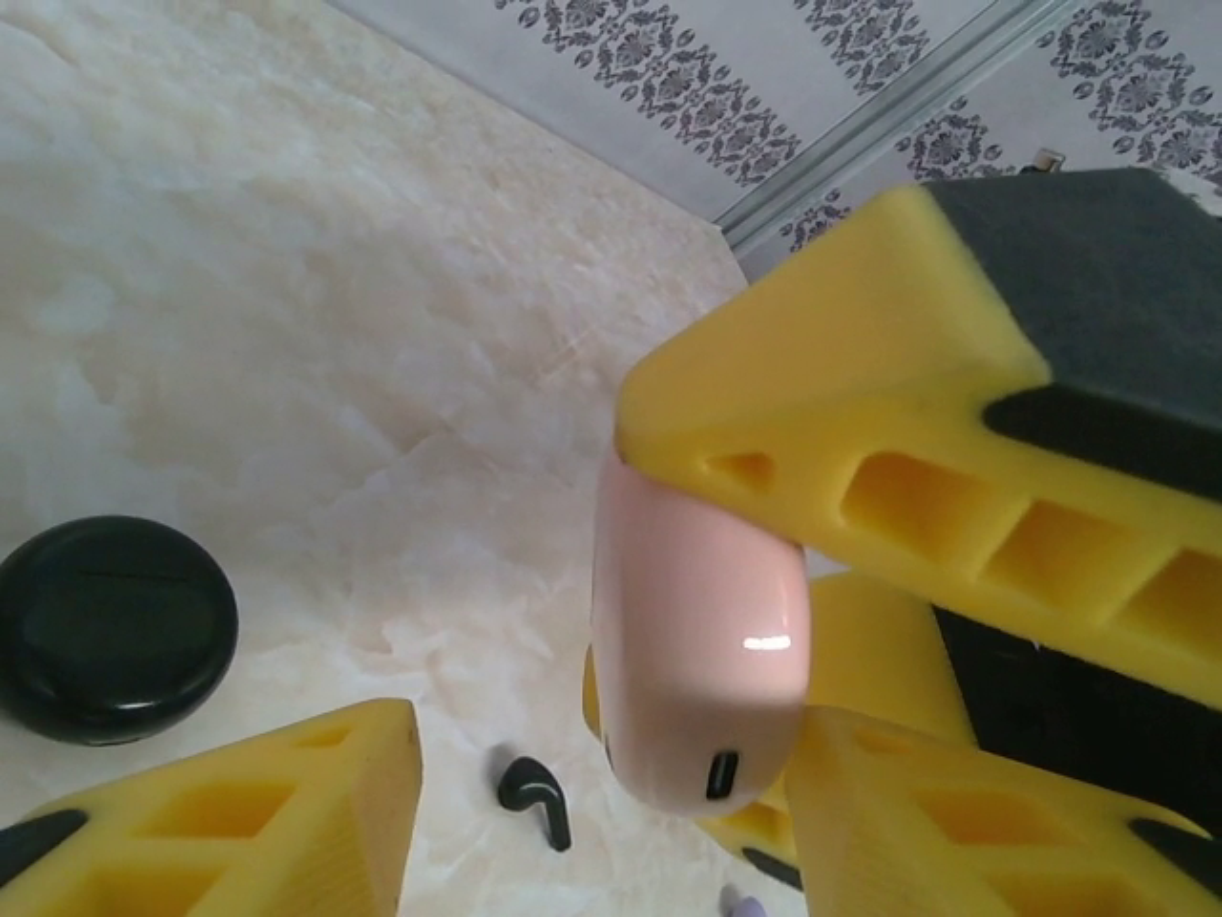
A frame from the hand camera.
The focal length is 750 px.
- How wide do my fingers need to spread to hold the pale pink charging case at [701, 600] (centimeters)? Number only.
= 2.4
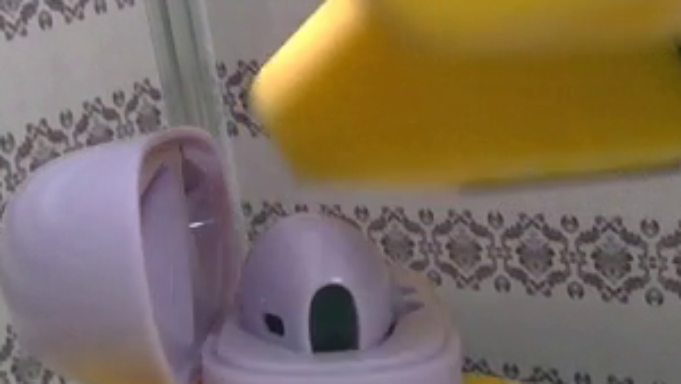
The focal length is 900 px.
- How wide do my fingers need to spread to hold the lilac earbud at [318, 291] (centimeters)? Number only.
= 1.2
